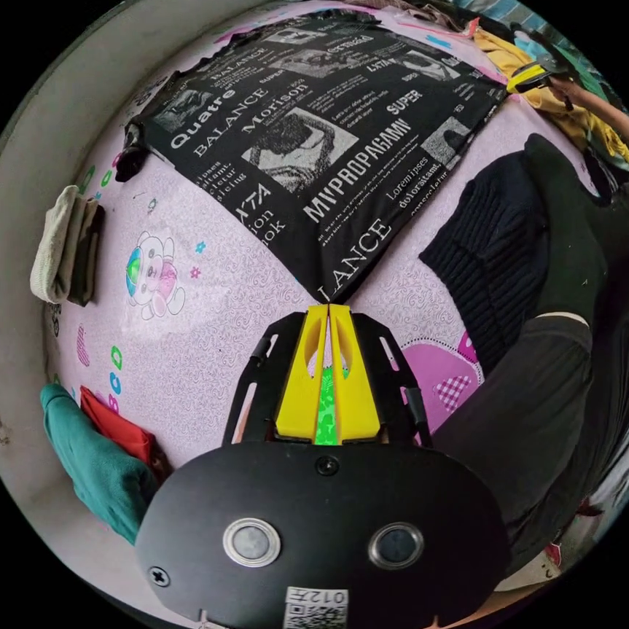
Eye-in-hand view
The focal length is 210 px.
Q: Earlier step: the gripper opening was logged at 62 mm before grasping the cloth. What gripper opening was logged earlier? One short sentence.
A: The gripper opening was logged at 62 mm.
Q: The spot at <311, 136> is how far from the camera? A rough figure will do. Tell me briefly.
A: 196mm.
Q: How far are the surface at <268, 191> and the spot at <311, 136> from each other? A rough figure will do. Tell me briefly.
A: ~93mm
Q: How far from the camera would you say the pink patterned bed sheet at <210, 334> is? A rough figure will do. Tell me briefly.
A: About 226mm.
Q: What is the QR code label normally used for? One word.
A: Scanning
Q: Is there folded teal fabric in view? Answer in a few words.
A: Yes, at the lower left.
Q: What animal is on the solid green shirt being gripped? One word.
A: Black
